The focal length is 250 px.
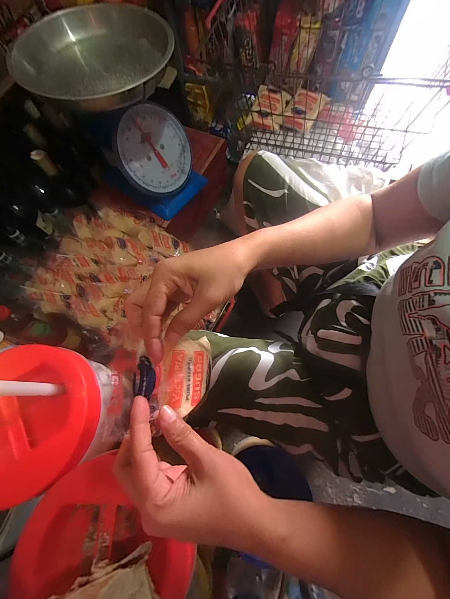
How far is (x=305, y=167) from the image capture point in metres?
0.545

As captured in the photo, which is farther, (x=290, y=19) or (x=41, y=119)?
(x=41, y=119)

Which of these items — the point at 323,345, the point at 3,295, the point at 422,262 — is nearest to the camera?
the point at 422,262

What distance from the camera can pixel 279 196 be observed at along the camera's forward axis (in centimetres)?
41.4

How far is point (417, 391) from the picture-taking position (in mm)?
187

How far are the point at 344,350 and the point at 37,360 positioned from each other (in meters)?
0.377

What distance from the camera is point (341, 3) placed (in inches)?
20.86

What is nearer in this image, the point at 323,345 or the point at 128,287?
the point at 323,345

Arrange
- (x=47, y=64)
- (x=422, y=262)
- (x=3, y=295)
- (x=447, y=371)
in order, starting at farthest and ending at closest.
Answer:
(x=3, y=295) > (x=47, y=64) > (x=422, y=262) > (x=447, y=371)

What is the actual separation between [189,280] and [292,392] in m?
0.226

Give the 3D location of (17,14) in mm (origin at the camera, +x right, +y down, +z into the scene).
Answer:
(-474, -656, 573)

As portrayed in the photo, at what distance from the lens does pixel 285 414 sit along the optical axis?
1.073 ft

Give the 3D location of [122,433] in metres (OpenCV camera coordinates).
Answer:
(-0.078, 0.103, 0.193)

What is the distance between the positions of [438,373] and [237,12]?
0.822m

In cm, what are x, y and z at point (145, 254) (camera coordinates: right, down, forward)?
(-18.9, -10.9, 59.3)

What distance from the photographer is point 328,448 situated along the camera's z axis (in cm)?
33.5

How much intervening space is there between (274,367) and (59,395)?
0.275 meters

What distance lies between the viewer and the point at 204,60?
0.731 metres

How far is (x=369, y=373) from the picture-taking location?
0.289 metres

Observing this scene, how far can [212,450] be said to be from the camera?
0.610ft

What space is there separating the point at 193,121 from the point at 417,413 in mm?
1045

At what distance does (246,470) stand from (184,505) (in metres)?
0.049

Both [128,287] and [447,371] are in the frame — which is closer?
[447,371]
